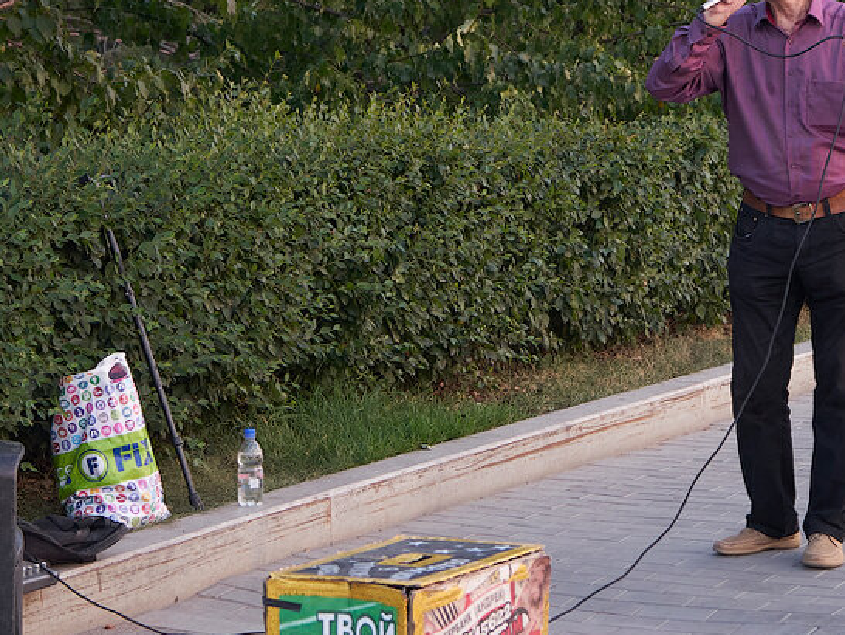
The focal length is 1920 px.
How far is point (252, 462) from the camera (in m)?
6.54
